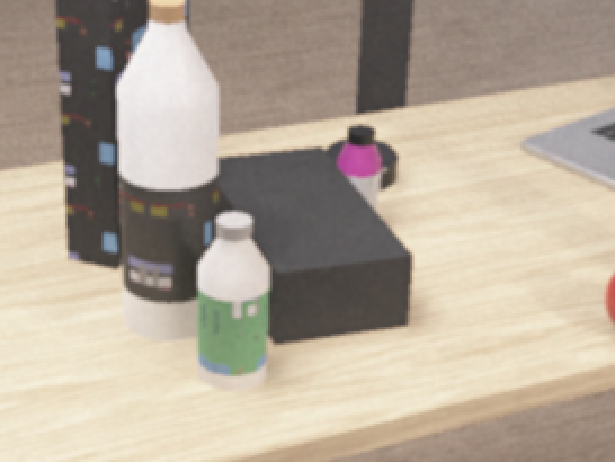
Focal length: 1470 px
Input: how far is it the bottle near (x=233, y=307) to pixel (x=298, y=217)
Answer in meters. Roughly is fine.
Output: Approximately 0.2 meters.
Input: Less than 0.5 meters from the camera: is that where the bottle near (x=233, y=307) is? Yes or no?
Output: No.
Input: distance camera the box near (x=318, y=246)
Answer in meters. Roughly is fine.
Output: Depth: 1.4 meters.
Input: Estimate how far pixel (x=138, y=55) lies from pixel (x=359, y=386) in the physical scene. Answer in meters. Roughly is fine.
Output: Around 0.3 meters, point to point.
